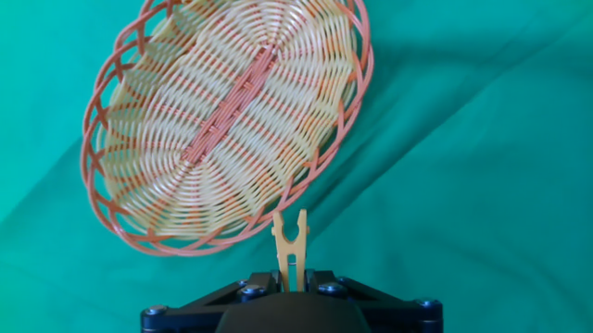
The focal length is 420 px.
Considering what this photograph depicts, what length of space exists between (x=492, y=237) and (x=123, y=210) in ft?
0.860

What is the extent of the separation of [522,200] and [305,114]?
0.554ft

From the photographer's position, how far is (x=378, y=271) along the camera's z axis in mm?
316

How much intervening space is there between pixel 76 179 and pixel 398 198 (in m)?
0.239

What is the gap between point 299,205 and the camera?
308mm

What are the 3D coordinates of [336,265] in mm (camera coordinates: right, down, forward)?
(28, 78, 317)

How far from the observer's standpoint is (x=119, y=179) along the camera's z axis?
0.284 meters

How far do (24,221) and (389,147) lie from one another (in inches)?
11.02

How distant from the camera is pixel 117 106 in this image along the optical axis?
27.7 cm

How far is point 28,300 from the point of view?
0.329 meters

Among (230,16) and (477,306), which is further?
(477,306)

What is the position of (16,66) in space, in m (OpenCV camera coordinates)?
(-0.204, -0.070, 0.302)

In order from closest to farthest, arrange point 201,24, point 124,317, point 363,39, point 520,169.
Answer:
point 363,39
point 201,24
point 520,169
point 124,317

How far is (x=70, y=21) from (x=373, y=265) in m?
0.281

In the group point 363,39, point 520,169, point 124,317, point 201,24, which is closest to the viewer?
point 363,39

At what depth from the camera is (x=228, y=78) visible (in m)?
0.289

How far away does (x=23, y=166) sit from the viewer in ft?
1.026

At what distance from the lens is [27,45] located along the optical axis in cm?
29.9

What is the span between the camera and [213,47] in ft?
0.932

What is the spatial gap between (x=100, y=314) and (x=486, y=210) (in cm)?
30.5

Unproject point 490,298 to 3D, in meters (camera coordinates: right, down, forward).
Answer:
(0.144, 0.102, 0.318)

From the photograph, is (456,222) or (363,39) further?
(456,222)

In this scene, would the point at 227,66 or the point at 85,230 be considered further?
the point at 85,230
